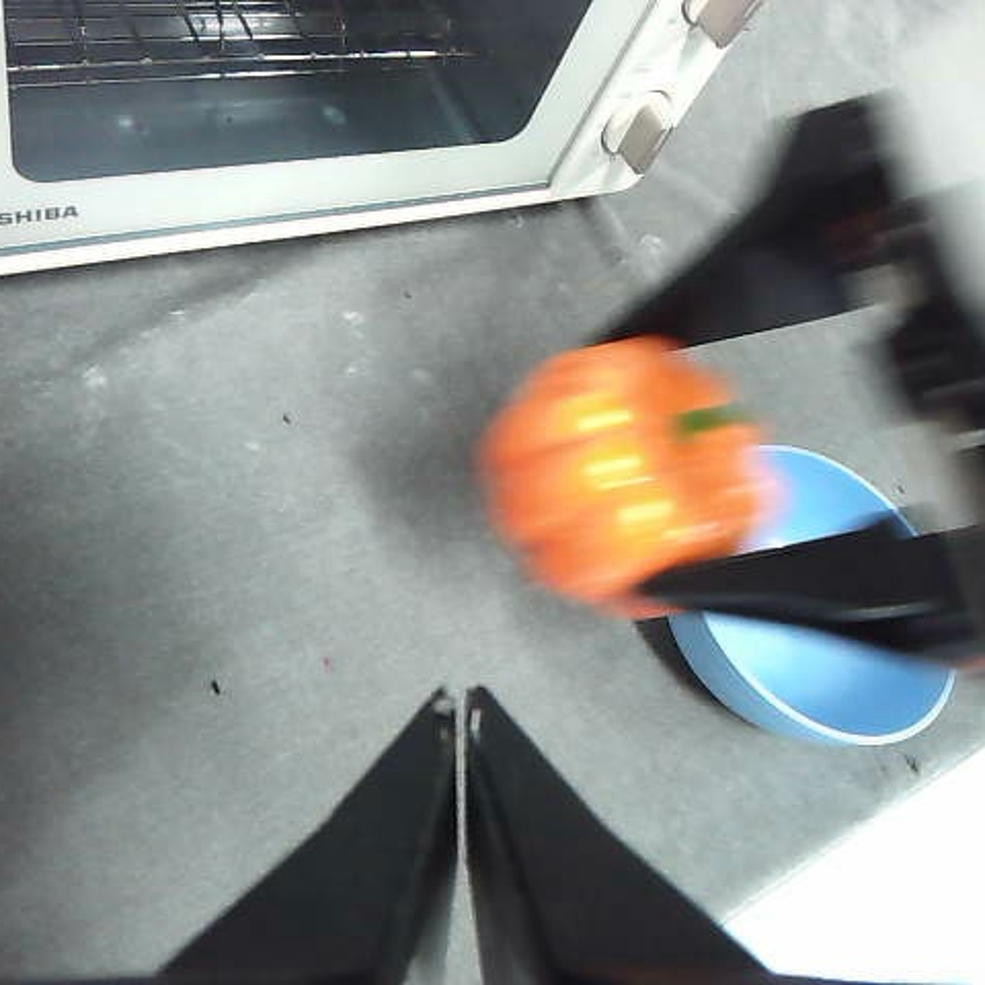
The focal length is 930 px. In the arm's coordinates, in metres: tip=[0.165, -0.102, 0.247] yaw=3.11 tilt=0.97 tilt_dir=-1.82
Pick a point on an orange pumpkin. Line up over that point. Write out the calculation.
Orange pumpkin: pixel (622, 473)
Going straight down, the gripper lands at: (253, 955)
Offset right in the picture ≈ 0.057 m
Offset up in the picture ≈ 0.088 m
Picture right, in the arm's axes = (cos(yaw), sin(yaw)) = (cos(3.11), sin(3.11)) = (-1.000, 0.032)
Picture up, in the arm's axes = (-sin(yaw), cos(yaw)) = (-0.032, -1.000)
Move = offset right * picture right + offset up * picture up = 0.057 * (-1.000, 0.032) + 0.088 * (-0.032, -1.000) = (-0.060, -0.086) m
Target = tip + move = (0.165, -0.102) + (-0.060, -0.086) = (0.105, -0.188) m
Distance to move = sqrt((-0.060)^2 + (-0.086)^2) = 0.105 m
Lined up before moving (within 0.02 m)? 0.105 >= 0.02, so no
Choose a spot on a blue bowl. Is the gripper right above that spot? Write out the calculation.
Blue bowl: pixel (801, 682)
Going straight down, the gripper lands at: (253, 955)
Offset right in the picture ≈ 0.233 m
Offset up in the picture ≈ 0.120 m
Picture right, in the arm's axes = (cos(yaw), sin(yaw)) = (cos(3.11), sin(3.11)) = (-1.000, 0.032)
Picture up, in the arm's axes = (-sin(yaw), cos(yaw)) = (-0.032, -1.000)
Move = offset right * picture right + offset up * picture up = 0.233 * (-1.000, 0.032) + 0.120 * (-0.032, -1.000) = (-0.237, -0.113) m
Target = tip + move = (0.165, -0.102) + (-0.237, -0.113) = (-0.072, -0.215) m
Distance to move = sqrt((-0.237)^2 + (-0.113)^2) = 0.263 m
Lined up (within 0.02 m)? 0.263 >= 0.02, so no
